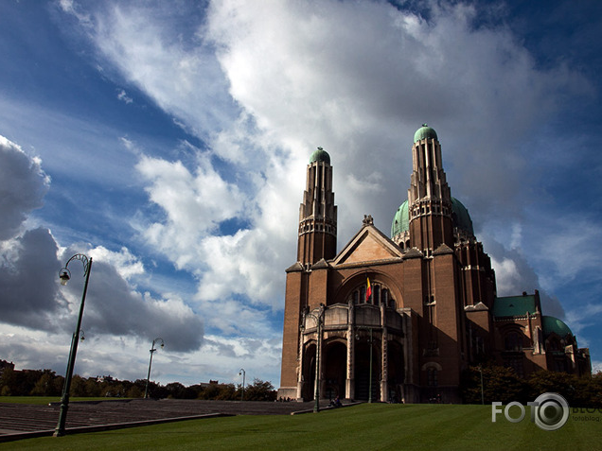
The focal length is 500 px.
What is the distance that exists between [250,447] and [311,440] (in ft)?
8.12

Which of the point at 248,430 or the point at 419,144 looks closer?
the point at 248,430

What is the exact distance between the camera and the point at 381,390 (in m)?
42.9

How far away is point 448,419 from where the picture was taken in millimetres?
21813

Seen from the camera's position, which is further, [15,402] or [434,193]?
[434,193]

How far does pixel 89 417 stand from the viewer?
2382cm

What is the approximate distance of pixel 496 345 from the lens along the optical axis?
7016 centimetres

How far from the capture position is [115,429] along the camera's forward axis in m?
19.1

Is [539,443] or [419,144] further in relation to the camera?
[419,144]

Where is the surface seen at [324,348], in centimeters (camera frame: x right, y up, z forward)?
(211, -1124, 4559)

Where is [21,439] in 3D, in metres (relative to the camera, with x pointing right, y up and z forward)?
(-9.03, -6.91, 15.90)

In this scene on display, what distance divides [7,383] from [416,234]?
57.5m

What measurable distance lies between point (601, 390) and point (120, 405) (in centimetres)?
4445

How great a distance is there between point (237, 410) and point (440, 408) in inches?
453

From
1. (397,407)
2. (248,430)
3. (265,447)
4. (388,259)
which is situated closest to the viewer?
(265,447)

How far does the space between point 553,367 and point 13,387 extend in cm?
7357

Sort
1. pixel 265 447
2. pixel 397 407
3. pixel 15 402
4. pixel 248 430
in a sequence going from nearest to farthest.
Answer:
1. pixel 265 447
2. pixel 248 430
3. pixel 397 407
4. pixel 15 402

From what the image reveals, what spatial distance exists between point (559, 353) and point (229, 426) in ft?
212

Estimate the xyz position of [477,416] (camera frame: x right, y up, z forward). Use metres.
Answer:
(7.97, -8.64, 22.73)

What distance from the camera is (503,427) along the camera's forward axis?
59.8 feet

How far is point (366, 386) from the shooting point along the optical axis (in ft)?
161

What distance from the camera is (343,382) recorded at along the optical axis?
50.5 meters

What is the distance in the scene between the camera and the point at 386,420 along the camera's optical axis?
70.9 feet
